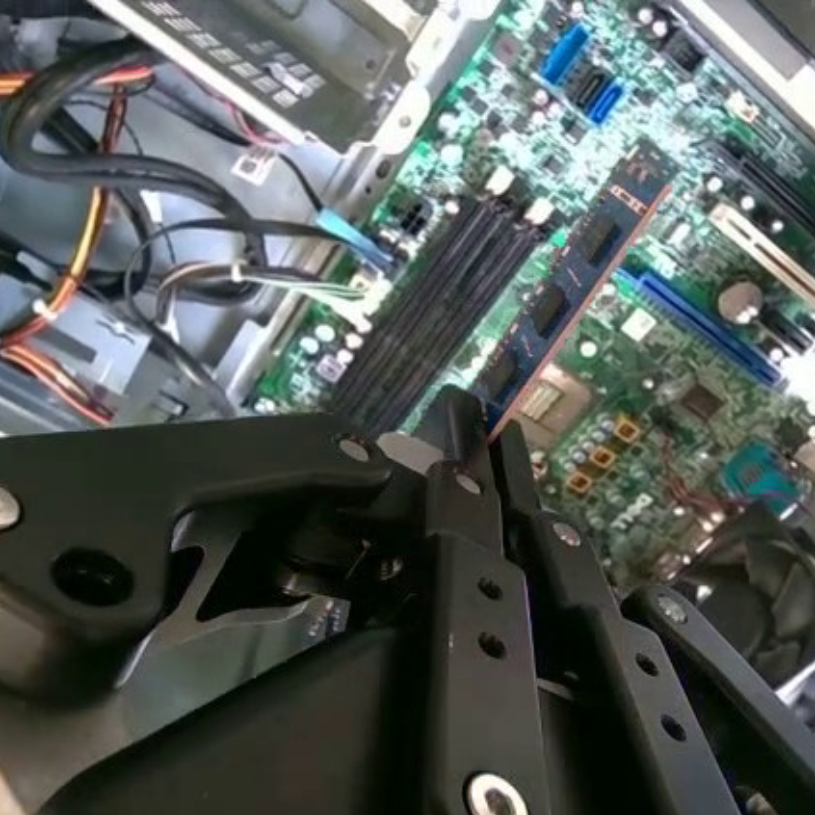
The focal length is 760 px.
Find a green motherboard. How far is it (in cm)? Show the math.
Pixel: (669, 390)
Opposite edges: (449, 90), (796, 443)
Span in the image = √((796 - 449)² + (443 - 90)²) = 495 px
Real span ≈ 23.7 cm
Depth = focal length × real span / span in the image = 760 × 23.7 / 495 = 36.4 cm
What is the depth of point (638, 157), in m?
0.324
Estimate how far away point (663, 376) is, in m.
0.377
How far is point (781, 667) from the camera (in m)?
0.296
